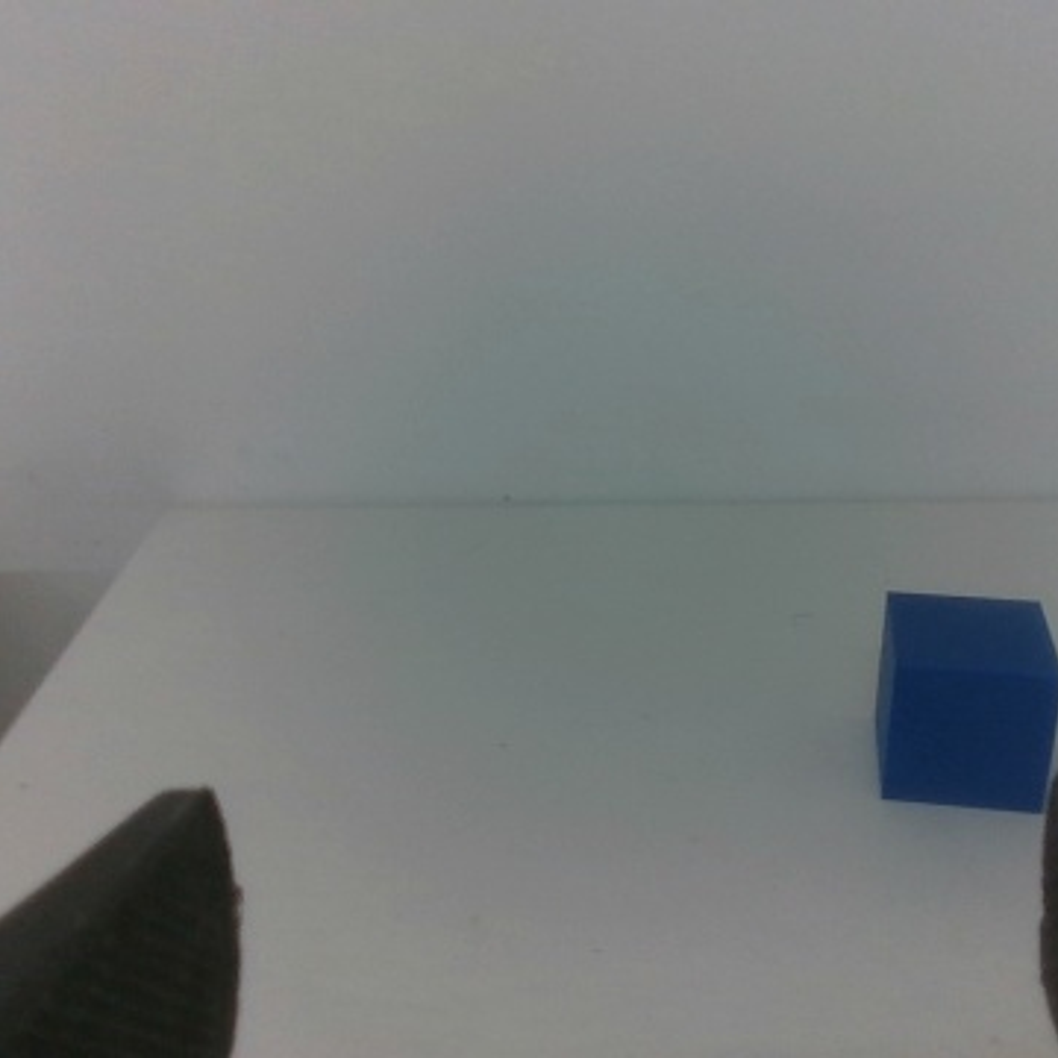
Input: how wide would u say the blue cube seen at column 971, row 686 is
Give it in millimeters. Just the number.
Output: 53
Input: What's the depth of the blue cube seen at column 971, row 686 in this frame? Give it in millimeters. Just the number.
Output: 408
